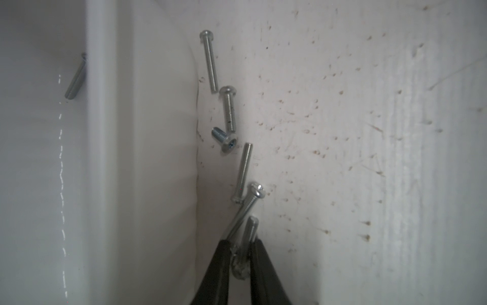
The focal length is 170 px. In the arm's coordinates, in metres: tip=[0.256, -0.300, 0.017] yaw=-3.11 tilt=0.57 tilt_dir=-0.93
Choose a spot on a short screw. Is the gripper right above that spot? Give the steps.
Short screw: pixel (227, 91)
Going straight down, the gripper lands at: (244, 240)
Gap right in the image ~ -0.009 m
Gap up in the image ~ 0.081 m
Image right, in the arm's axes = (cos(yaw), sin(yaw)) = (cos(-3.11), sin(-3.11)) = (-1.000, -0.032)
Image up, in the arm's axes = (-sin(yaw), cos(yaw)) = (0.032, -1.000)
Move = gap right * image right + gap up * image up = -0.009 * (-1.000, -0.032) + 0.081 * (0.032, -1.000) = (0.012, -0.081) m
Goal = tip + move = (0.256, -0.300) + (0.012, -0.081) = (0.268, -0.381) m
Length of the move = sqrt(0.012**2 + (-0.081)**2) = 0.082 m
Lined up (within 0.02 m)? 0.082 >= 0.02, so no
